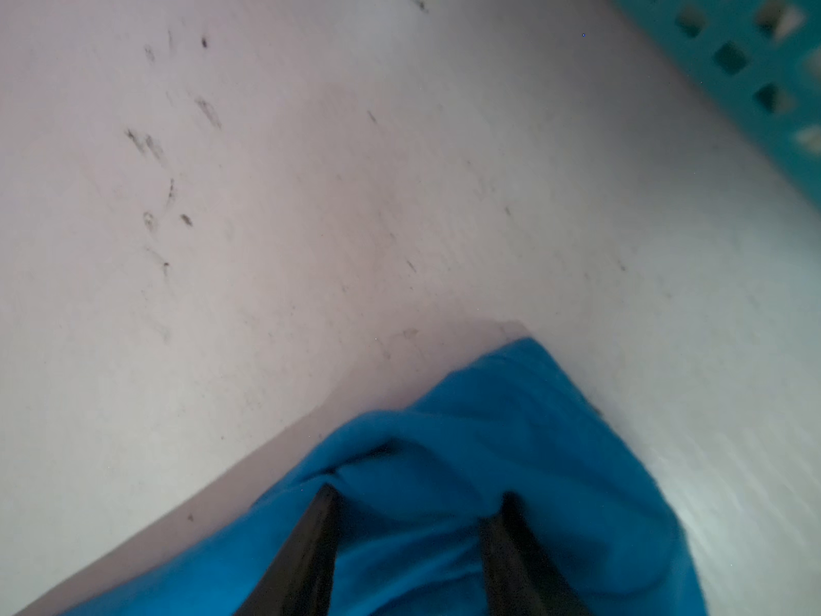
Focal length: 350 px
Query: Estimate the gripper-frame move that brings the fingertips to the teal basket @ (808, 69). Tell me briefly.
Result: It's 69 millimeters right, 95 millimeters up and 7 millimeters forward.
